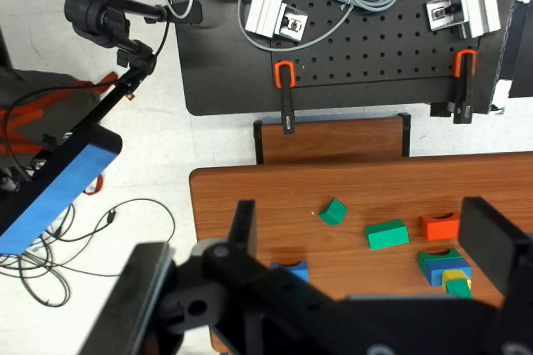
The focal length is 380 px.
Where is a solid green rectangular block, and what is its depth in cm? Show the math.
Location: (385, 233)
Endpoints: (367, 238), (406, 230)
Size in pixels = sqrt((406 - 367)^2 + (238 - 230)^2) = 40 px
Real size ≈ 6.2 cm
Distance = focal length * real size / size in pixels = 380 * 6.2 / 40 = 58.9 cm
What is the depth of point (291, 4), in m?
0.552
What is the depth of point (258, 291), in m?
0.089
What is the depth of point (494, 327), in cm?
7.5
